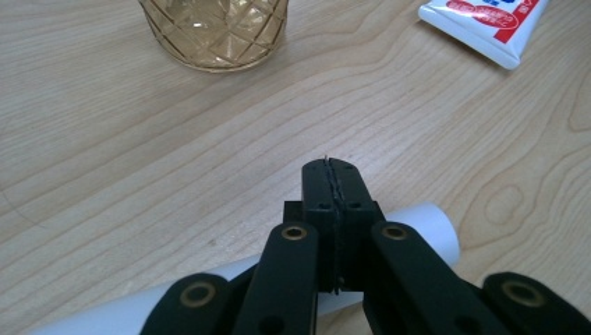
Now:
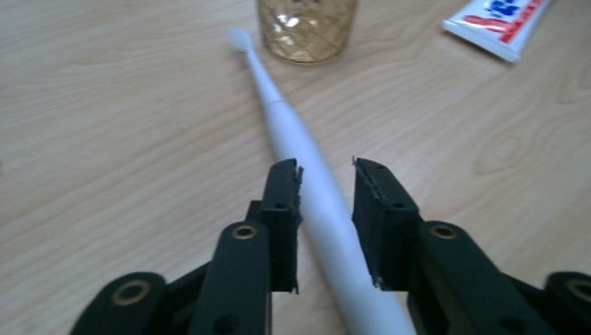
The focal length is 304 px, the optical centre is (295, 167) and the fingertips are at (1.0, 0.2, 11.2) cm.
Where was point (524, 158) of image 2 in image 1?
[526, 220]
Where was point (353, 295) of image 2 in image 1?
out of view
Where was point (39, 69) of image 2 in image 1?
out of view
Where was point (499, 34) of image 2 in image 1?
[493, 28]
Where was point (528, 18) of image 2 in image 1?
[532, 7]
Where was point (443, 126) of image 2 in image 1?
[415, 169]
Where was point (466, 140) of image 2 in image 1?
[447, 192]
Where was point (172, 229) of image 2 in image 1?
out of view
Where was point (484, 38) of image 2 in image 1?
[473, 33]
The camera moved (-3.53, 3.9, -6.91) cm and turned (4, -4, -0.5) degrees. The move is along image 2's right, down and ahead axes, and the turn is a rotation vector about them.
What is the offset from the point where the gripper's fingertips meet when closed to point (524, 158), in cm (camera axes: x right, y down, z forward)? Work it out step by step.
Match in image 1: (526, 220)
Lens distortion: small
Without the rotation = (526, 220) rotated by (-4, 4, 0.5) degrees = (565, 248)
Shift in y = 248 - 158 = 90 px
Pixels from centre = 248 - 167 = 81 px
Depth = (focal length * move down - pixels from centre * move ahead) / shift = (304 * 3.9 - 81 * (-6.91)) / 90 = (1185.6 - (-559.71)) / 90 = 1745.31 / 90 = 19.4 cm
Right of the camera ~ 14.8 cm
Down from the camera ~ -0.6 cm
From the fingertips = (right, down, depth) - fingertips = (14.8, -0.6, 19.4) - (1.0, 0.2, 11.2) = (13.8, -0.8, 8.2) cm
Would the fingertips close on that exact spot? no
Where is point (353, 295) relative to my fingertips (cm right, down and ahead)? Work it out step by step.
Match in image 1: out of view, so can't triangulate
Depth by eye ~ 12.0 cm
Right of the camera = (x - centre x) * depth / focal length = (353 - 295) * 12.0 / 304 = 2.3 cm
Down from the camera = (y - centre y) * depth / focal length = (295 - 167) * 12.0 / 304 = 5.1 cm
From the fingertips = (right, down, depth) - fingertips = (2.3, 5.1, 12.0) - (1.0, 0.2, 11.2) = (1.3, 4.9, 0.8) cm
Would the fingertips close on that exact spot? no
